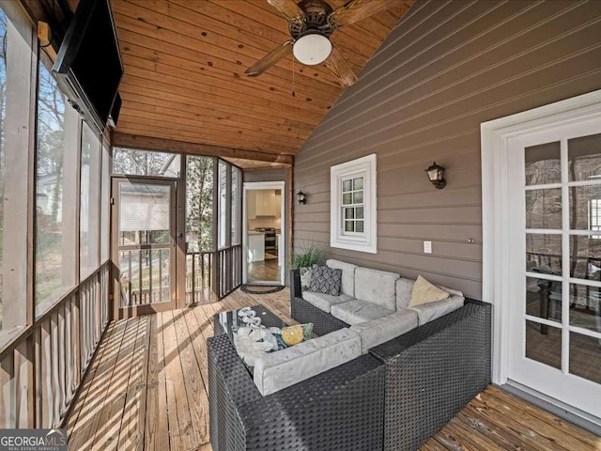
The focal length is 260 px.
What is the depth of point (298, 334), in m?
1.70
